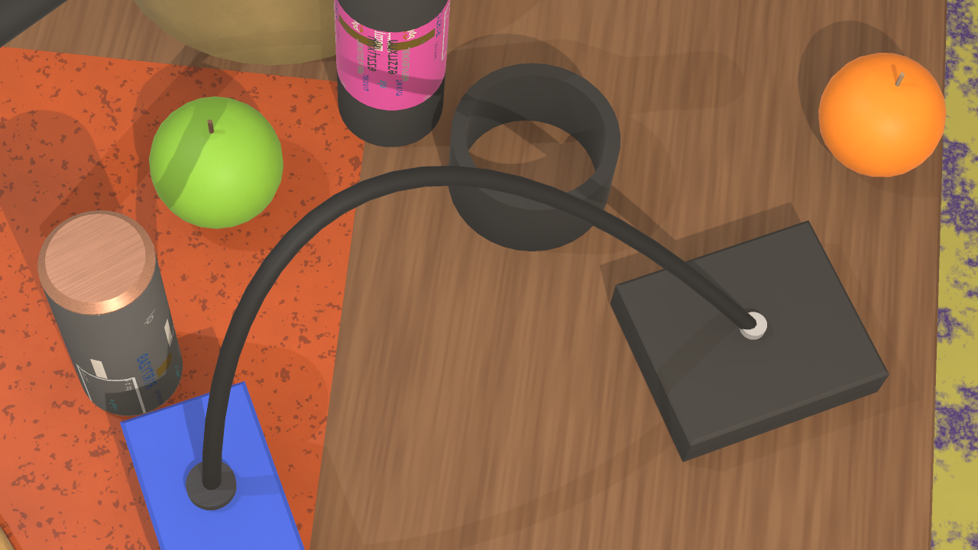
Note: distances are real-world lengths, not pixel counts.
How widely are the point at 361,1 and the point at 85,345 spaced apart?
0.21 metres

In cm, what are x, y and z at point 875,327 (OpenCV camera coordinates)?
(21.1, 2.9, 94.5)

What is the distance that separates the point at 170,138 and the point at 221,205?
0.04 meters

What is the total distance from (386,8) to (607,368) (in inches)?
8.86

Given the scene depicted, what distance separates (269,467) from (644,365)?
0.698ft

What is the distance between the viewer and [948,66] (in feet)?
6.77

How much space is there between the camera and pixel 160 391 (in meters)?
0.88

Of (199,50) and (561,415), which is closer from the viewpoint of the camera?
(561,415)

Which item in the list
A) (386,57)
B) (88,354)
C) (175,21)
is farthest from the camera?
(175,21)

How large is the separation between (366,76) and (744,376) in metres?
0.25

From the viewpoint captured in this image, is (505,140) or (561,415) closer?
(561,415)

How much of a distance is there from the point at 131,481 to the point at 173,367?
0.205 feet

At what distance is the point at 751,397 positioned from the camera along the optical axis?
891 mm

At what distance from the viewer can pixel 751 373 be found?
0.90 m

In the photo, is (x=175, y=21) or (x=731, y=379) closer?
(x=731, y=379)

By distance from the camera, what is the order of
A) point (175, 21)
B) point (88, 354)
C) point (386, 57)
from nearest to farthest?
point (88, 354)
point (386, 57)
point (175, 21)

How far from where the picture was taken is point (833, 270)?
927 millimetres

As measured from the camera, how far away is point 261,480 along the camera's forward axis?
0.81 metres

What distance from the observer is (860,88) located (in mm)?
941

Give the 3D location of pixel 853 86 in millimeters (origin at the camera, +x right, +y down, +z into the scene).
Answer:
(198, -102, 943)

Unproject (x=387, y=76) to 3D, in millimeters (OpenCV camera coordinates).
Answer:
(-53, -104, 909)

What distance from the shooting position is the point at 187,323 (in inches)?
36.27

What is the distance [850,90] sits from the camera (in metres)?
0.94
